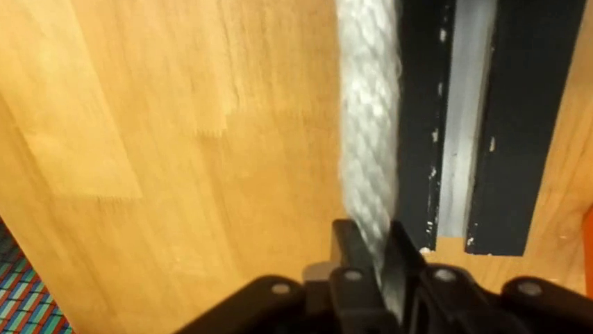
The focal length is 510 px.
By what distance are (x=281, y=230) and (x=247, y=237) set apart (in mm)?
30

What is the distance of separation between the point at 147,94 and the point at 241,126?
2.38 inches

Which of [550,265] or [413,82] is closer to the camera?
[413,82]

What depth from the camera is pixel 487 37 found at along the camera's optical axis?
0.618 ft

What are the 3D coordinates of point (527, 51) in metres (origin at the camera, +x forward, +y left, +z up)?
(0.187, -0.082, 0.041)

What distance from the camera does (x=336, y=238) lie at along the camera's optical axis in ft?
0.515

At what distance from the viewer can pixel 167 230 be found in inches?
15.22

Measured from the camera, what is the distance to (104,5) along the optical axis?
0.278 metres

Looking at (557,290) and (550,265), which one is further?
(550,265)

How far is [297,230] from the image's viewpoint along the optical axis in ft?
1.168

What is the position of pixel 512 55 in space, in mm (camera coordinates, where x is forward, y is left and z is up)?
(189, -77, 40)

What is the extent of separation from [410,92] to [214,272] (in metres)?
0.259

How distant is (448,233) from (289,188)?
116 millimetres

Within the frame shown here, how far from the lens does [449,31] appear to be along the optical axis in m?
0.188

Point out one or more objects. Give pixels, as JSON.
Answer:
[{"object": "rope", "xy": [367, 88]}]

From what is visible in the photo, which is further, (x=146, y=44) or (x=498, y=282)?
(x=498, y=282)

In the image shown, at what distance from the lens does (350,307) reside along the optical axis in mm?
110

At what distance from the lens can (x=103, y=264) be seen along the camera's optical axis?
435 millimetres
